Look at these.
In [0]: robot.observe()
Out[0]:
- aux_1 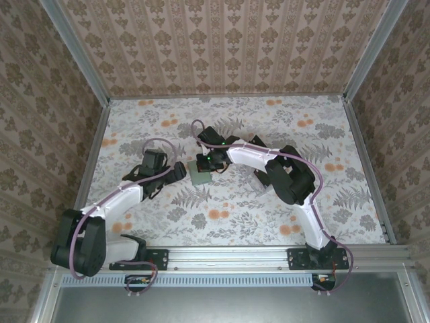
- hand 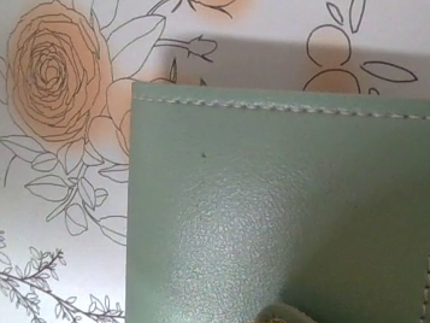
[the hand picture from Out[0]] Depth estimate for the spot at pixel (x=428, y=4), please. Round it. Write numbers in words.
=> Nine centimetres
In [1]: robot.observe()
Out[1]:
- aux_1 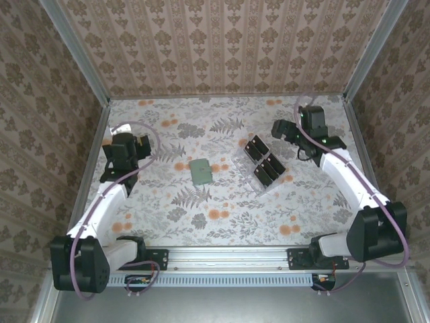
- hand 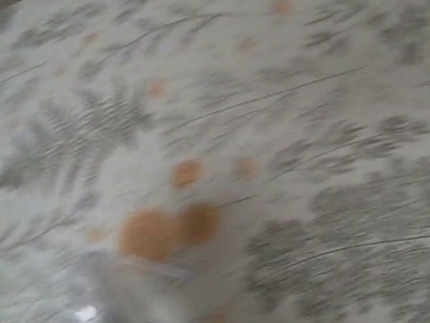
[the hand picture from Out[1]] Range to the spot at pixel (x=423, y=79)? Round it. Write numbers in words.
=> Twenty-nine centimetres
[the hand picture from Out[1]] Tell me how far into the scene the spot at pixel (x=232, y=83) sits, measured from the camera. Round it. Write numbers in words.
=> Thirty-five centimetres
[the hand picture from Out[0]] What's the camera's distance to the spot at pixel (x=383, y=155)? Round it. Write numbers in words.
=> Eight centimetres
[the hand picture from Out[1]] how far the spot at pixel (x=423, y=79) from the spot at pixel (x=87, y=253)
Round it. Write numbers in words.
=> Twenty-seven centimetres
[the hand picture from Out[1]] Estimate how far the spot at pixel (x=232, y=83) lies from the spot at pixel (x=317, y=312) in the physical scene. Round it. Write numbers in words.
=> Seventeen centimetres
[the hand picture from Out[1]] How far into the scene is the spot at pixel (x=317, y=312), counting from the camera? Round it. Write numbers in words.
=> Twenty-seven centimetres
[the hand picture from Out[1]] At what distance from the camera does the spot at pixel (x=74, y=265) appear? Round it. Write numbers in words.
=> Thirty-six centimetres
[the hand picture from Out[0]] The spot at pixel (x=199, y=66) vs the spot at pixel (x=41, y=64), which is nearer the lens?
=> The spot at pixel (x=199, y=66)
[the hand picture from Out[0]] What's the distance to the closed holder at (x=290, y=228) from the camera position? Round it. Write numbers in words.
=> Nine centimetres
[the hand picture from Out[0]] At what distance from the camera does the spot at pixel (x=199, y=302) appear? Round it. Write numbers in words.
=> Ten centimetres
